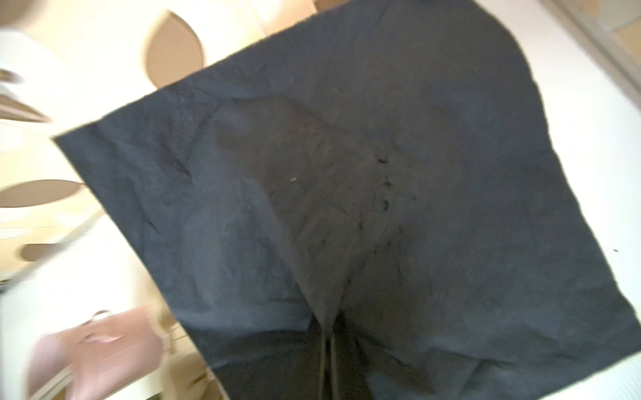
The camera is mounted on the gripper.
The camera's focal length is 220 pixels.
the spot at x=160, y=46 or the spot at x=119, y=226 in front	spot at x=119, y=226
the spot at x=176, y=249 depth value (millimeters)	103
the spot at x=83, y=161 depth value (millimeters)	99
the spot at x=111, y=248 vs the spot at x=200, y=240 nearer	spot at x=200, y=240
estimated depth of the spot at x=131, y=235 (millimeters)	101
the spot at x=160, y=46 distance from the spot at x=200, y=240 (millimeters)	285
